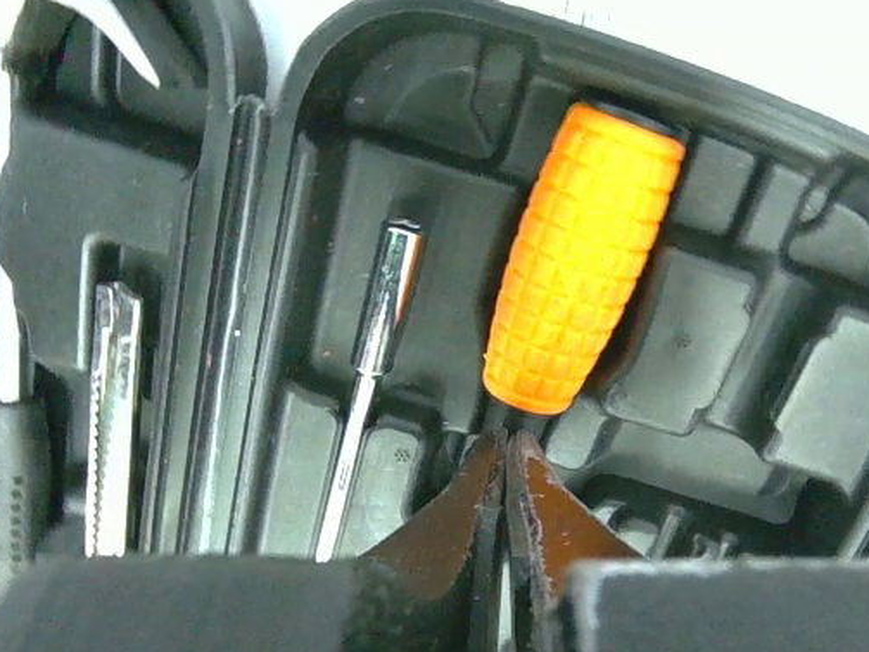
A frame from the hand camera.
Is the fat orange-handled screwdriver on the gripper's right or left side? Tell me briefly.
right

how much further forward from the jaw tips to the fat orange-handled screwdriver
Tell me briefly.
13 mm in the pointing direction.

